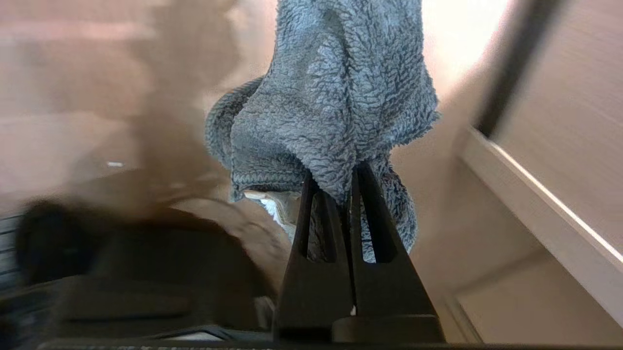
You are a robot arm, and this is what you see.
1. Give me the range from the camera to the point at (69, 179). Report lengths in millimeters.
approximately 444 millimeters
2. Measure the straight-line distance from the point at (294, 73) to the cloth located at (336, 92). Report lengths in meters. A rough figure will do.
approximately 0.02 meters
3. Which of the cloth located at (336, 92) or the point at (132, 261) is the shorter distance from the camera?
the cloth located at (336, 92)
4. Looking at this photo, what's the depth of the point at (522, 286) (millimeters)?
approximately 906 millimeters
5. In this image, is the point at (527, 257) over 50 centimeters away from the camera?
yes
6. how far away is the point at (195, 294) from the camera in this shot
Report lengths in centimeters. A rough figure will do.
approximately 39 centimeters
